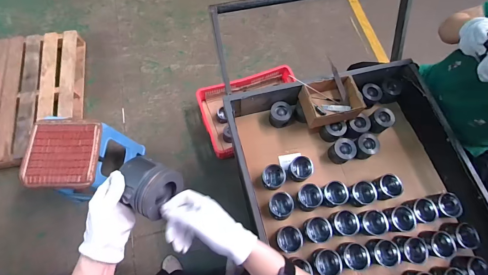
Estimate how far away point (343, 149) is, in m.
0.97
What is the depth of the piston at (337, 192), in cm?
97.3
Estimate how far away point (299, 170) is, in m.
0.96
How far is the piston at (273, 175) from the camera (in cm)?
100.2
